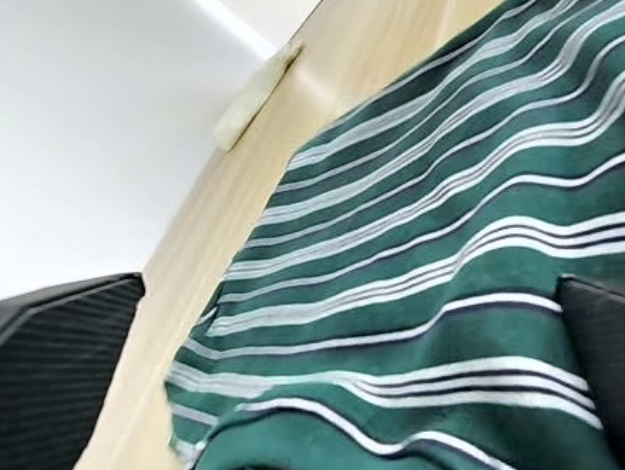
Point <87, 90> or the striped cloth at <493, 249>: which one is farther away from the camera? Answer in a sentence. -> Out of point <87, 90> and the striped cloth at <493, 249>, the one further from the camera is point <87, 90>.
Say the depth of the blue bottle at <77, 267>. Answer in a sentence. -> I can't answer that: there isn't a blue bottle in the photo.
